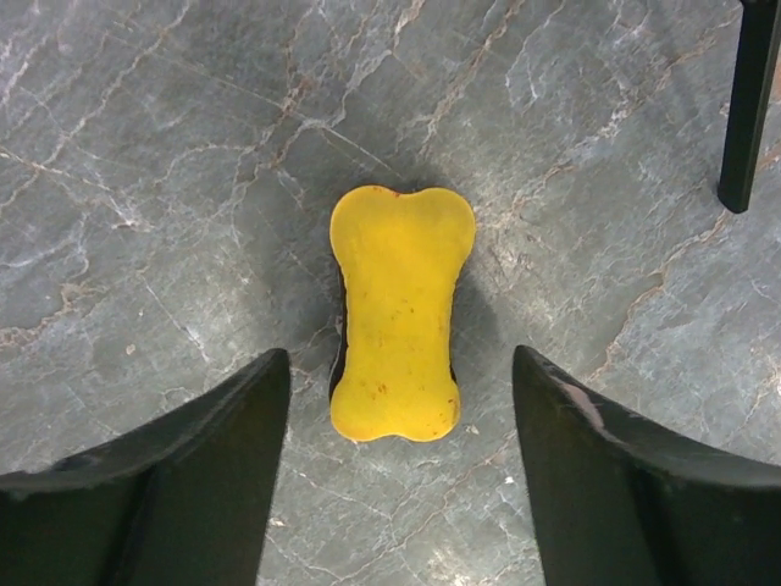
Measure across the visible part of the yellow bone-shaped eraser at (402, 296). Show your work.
Actual span: about 6.8 cm
Endpoints: (402, 194), (402, 437)
Apparent span = 437 - 194 = 243 px
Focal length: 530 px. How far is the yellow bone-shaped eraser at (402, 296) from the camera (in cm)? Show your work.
Distance = focal length * actual span / apparent span = 530 * 6.8 / 243 = 14.8 cm
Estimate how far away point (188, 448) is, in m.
0.080
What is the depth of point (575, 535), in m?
0.094
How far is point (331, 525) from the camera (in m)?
0.179
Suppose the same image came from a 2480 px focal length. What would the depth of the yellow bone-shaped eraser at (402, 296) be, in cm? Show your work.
Distance = focal length * actual span / apparent span = 2480 * 6.8 / 243 = 69.4 cm
